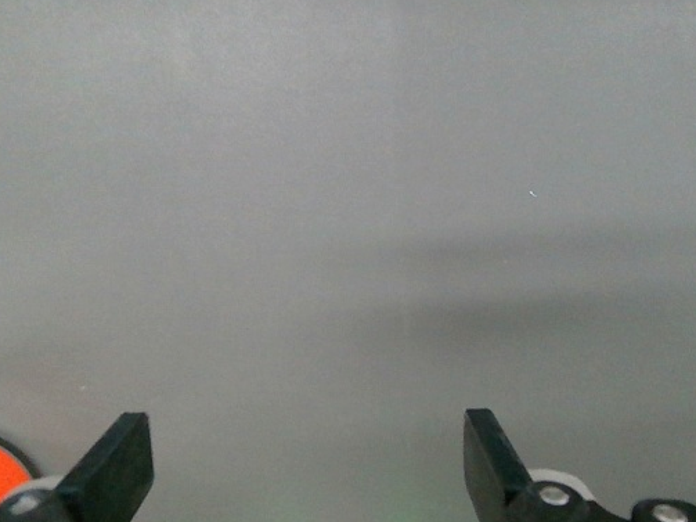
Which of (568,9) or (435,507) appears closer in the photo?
(568,9)

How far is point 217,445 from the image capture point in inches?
24.87

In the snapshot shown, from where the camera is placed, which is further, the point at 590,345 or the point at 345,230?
the point at 590,345

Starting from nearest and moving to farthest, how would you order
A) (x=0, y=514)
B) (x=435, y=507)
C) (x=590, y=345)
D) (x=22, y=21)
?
1. (x=0, y=514)
2. (x=22, y=21)
3. (x=590, y=345)
4. (x=435, y=507)

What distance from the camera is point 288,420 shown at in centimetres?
62.4

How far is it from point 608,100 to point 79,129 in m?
0.535

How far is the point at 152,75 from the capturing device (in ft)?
1.712

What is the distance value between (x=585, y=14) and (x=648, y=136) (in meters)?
0.139

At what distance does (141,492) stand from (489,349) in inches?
19.99

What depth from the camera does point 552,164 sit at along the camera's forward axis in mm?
549

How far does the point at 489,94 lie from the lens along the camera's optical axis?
0.529m

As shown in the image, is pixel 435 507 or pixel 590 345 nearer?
pixel 590 345

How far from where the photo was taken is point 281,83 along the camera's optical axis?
52.5cm

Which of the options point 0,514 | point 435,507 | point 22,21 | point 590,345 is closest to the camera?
point 0,514

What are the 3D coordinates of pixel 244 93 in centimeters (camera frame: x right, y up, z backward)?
(-10.3, 16.7, -52.7)

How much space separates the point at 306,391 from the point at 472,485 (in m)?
0.487

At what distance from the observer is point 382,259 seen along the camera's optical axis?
0.574 metres

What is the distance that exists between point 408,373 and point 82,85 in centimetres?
45.8

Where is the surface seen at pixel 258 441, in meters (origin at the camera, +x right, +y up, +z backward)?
(-0.105, -0.210, -0.631)

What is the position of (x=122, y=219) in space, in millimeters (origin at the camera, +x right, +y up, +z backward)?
(-238, 44, -560)

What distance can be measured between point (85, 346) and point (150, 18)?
1.173 ft

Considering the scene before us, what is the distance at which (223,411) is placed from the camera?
0.620 meters

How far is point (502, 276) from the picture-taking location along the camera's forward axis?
581mm
